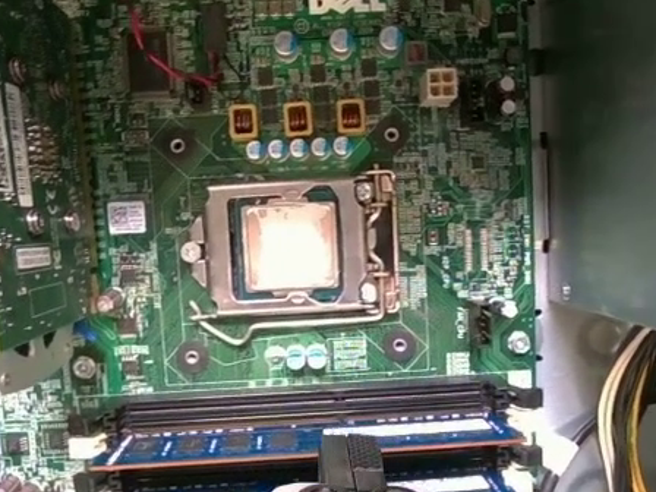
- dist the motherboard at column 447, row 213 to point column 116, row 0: 137 millimetres
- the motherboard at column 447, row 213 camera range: 210 millimetres
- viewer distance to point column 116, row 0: 200 millimetres
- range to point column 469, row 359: 212 millimetres
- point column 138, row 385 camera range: 204 millimetres
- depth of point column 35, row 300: 152 millimetres
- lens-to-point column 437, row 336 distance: 211 millimetres
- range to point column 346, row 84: 206 millimetres
